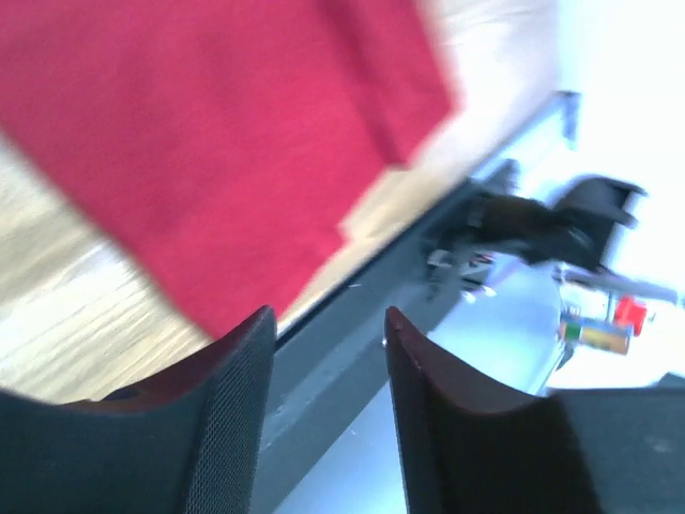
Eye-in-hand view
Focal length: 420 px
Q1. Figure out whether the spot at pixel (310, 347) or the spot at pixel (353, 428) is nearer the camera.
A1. The spot at pixel (310, 347) sits closer.

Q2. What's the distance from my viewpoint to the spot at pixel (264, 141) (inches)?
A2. 9.9 inches.

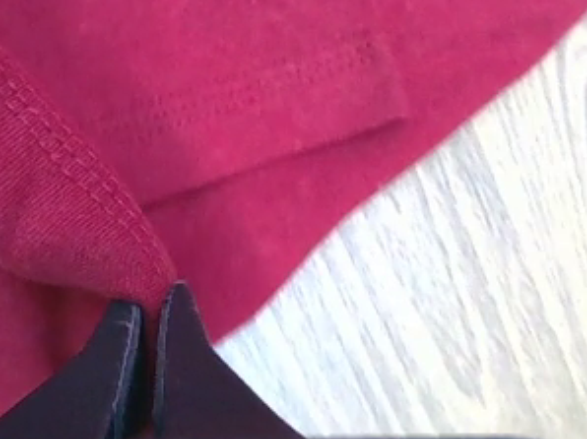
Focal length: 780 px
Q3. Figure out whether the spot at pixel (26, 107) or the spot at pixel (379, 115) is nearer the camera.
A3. The spot at pixel (26, 107) sits closer.

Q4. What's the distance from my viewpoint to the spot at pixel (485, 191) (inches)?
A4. 9.5 inches.

